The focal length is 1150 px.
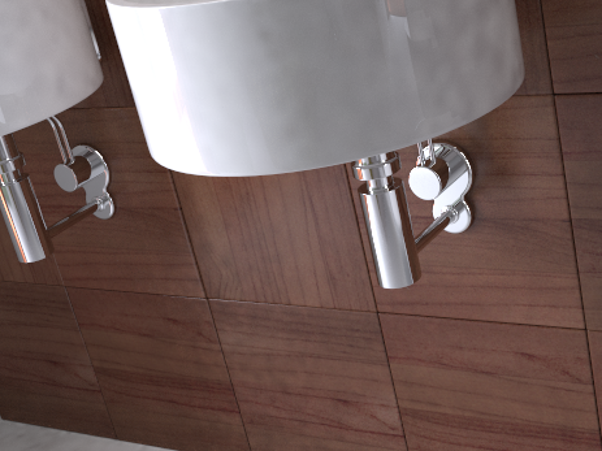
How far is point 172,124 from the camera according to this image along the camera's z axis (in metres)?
1.13

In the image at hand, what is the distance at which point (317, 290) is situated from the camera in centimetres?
169

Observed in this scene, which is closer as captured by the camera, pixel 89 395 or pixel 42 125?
pixel 42 125

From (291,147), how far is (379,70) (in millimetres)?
107

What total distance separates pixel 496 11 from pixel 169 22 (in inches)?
12.3

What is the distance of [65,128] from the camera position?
1833mm

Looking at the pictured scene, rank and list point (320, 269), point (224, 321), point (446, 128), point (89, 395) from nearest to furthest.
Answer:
point (446, 128), point (320, 269), point (224, 321), point (89, 395)

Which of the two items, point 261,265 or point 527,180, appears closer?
point 527,180

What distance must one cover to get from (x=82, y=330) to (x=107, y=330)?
0.06m

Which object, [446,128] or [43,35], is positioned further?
[43,35]

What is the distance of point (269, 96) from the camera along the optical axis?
1.06 m

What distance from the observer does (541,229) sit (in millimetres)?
1433

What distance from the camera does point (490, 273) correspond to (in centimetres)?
150

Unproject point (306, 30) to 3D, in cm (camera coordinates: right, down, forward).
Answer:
(1, -17, 103)

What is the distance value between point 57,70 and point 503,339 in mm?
682

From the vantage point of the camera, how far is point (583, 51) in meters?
1.30

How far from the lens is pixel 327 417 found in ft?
5.88

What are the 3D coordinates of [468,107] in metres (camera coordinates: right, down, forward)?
(0.16, -0.11, 1.10)

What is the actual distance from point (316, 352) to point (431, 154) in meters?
0.45

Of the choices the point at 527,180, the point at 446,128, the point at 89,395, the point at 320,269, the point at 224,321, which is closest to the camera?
the point at 446,128

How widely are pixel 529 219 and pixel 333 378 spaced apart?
1.52 ft

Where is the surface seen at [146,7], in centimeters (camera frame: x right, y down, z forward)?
(-14, -20, 109)

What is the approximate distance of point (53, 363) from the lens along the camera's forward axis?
2127 mm
